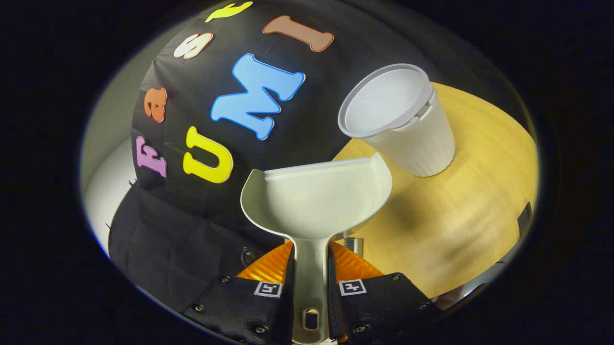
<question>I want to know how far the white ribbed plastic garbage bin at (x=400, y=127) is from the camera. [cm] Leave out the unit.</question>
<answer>24.9</answer>
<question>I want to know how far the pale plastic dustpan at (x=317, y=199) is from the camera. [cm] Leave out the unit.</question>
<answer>19.6</answer>
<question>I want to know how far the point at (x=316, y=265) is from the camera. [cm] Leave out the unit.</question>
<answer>10.4</answer>
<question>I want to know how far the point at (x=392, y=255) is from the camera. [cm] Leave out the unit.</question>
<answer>30.2</answer>
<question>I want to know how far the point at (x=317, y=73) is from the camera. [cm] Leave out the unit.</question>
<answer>40.0</answer>
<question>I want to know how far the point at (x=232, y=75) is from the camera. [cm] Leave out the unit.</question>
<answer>37.6</answer>
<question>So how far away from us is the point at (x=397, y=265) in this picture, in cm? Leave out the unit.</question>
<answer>27.6</answer>
